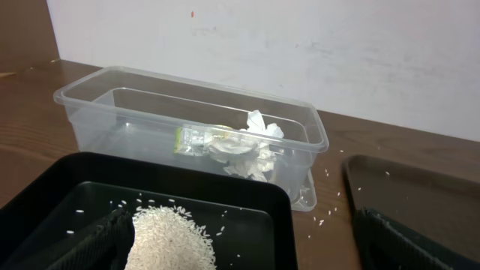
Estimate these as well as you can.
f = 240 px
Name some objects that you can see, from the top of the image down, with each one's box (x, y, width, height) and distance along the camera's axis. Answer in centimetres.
- clear plastic container: [54, 67, 274, 144], 26.0 cm
- crumpled white tissue: [206, 110, 78, 72], 28.0 cm
- black tray: [0, 153, 297, 116], 29.0 cm
- dark brown tray: [344, 156, 136, 106], 36.4 cm
- white rice pile: [125, 206, 91, 64], 25.4 cm

